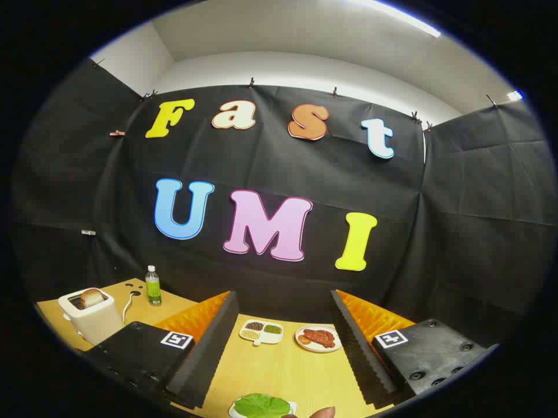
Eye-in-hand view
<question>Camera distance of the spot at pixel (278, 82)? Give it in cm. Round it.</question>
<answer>90 cm</answer>
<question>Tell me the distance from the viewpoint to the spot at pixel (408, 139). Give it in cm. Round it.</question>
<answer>80 cm</answer>
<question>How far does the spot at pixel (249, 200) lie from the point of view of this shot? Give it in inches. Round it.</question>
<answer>31 in</answer>
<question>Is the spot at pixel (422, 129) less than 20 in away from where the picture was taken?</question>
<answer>nope</answer>
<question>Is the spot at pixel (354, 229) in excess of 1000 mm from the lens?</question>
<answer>nope</answer>
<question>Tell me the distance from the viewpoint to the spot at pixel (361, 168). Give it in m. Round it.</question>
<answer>0.79 m</answer>
